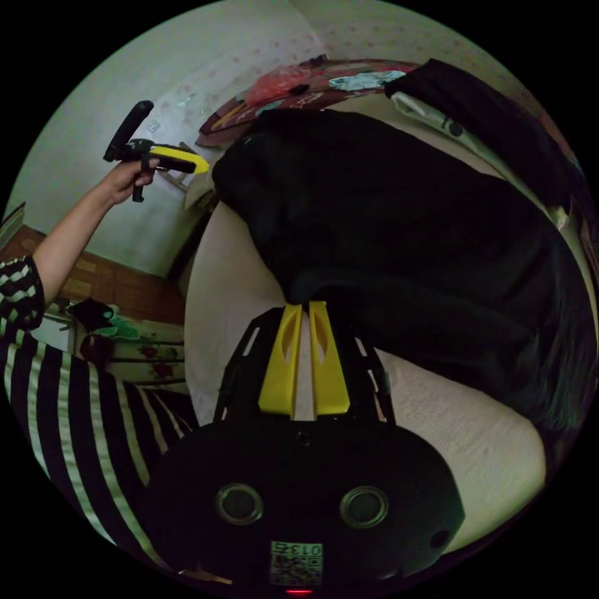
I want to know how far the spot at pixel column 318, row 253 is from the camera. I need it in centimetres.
Approximately 17.8 cm.
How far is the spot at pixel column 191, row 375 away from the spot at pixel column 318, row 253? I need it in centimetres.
Approximately 30.6 cm.
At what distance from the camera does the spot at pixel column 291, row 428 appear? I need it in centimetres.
Approximately 4.8 cm.
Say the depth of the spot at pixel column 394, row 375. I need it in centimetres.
Approximately 15.1 cm.
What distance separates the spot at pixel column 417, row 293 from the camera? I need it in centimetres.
Approximately 13.2 cm.
